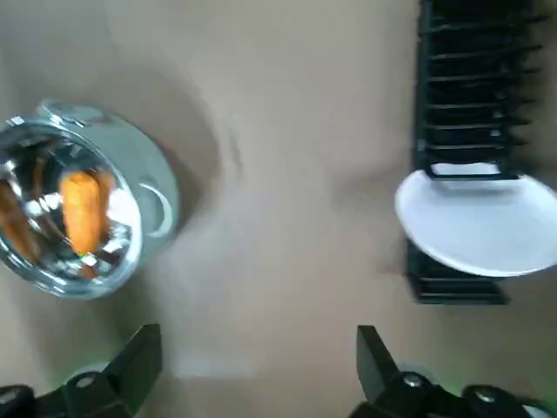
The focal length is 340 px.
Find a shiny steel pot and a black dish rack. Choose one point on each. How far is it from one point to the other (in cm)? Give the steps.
Shiny steel pot: pixel (93, 137), depth ~ 41.1 cm
Black dish rack: pixel (476, 45), depth ~ 40.0 cm
Gap in the image plane ~ 47.6 cm
Depth gap = 41.1 - 40.0 = 1.1 cm
Distance = sqrt(gap in the image plane**2 + depth gap**2) = sqrt(47.6**2 + 1.1**2) = 47.6 cm
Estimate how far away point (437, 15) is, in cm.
39.7
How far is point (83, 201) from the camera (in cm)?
47.4
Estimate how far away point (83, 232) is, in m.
0.489
